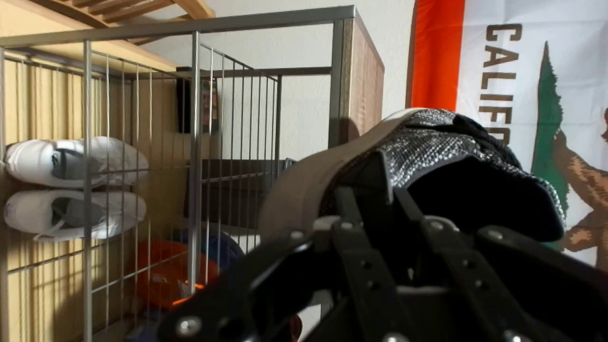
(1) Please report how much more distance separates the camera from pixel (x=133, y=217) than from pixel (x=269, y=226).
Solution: ~25.0 in
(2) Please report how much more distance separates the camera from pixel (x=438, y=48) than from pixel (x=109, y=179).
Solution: ~8.5 in
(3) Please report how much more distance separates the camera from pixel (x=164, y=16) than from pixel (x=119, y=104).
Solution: ~9.0 in
